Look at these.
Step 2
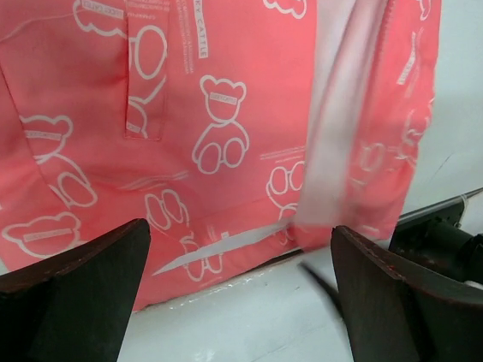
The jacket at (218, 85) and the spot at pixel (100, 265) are 13.1 cm apart.
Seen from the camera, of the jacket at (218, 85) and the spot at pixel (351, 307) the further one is the jacket at (218, 85).
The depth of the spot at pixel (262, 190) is 25.9 cm.
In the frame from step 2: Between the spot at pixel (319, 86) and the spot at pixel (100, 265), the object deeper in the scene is the spot at pixel (319, 86).
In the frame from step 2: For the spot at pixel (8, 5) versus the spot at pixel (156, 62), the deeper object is the spot at pixel (156, 62).
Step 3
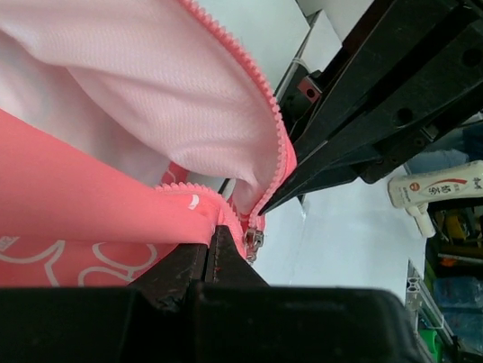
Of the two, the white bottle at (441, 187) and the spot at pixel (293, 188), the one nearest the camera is the spot at pixel (293, 188).
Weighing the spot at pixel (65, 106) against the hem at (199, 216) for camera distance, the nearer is the hem at (199, 216).
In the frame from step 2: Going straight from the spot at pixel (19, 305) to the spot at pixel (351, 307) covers 9.8 cm.
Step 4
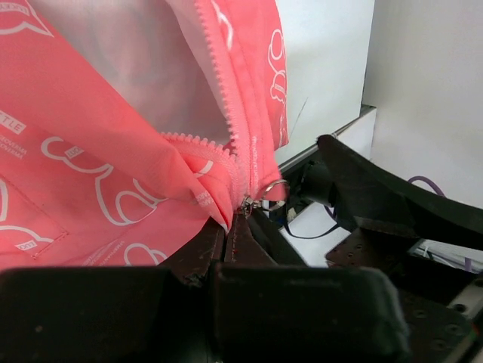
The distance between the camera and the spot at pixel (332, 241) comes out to 74.8 cm.
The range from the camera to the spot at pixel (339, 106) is 54.7 cm.
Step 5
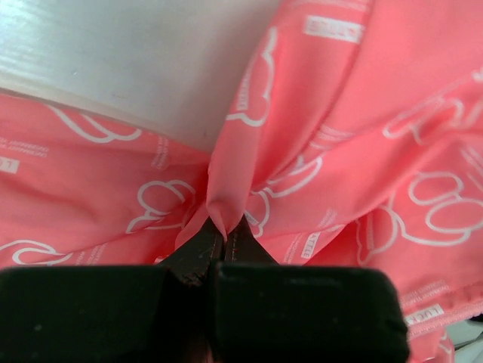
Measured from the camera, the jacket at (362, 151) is 16.5 cm away.
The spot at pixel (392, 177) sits 17.4 cm from the camera.
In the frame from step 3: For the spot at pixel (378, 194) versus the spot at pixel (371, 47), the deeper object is the spot at pixel (378, 194).
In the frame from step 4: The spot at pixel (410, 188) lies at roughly 18.2 cm from the camera.
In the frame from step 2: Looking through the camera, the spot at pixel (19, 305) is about 6.9 cm away.
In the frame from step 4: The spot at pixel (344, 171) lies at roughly 20.8 cm from the camera.
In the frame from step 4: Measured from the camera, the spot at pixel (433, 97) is 58.9 cm away.
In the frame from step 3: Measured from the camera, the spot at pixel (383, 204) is 73.5 cm away.
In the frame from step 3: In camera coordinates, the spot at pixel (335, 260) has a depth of 53.6 cm.
